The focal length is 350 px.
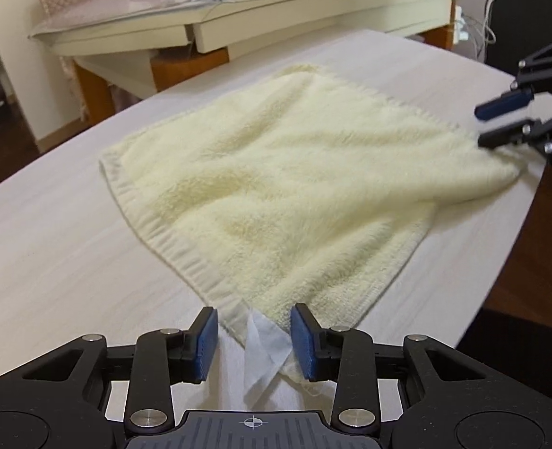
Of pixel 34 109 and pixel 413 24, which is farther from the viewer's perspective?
pixel 34 109

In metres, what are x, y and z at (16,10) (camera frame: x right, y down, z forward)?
(-1.155, -0.990, 1.054)

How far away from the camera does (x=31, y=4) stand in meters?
1.088

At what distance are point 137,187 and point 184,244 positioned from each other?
79 millimetres

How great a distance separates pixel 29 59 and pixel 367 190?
5.809ft

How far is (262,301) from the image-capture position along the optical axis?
0.180 m

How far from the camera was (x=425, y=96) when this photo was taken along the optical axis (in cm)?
33.1

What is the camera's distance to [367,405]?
2.56 inches

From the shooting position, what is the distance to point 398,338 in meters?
0.159

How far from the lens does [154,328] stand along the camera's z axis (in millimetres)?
171

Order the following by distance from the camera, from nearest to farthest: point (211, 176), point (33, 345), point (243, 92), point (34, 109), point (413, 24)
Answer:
point (33, 345) → point (211, 176) → point (243, 92) → point (413, 24) → point (34, 109)

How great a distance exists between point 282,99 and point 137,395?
323 mm

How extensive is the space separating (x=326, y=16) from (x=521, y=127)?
0.389m

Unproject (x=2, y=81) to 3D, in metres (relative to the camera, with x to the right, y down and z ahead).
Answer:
(-2.104, -1.138, 1.961)

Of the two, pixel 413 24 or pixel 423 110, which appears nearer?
pixel 423 110

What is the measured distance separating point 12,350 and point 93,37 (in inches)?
16.66

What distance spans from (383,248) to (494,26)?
3.725ft

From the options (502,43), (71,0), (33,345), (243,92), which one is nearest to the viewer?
(33,345)

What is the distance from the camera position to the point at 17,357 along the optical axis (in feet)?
0.508

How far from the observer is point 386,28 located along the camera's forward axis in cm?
64.1

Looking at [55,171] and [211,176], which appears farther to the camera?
[55,171]

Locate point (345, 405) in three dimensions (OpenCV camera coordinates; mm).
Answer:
(15, 37, 65)

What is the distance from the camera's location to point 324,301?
17.8 centimetres
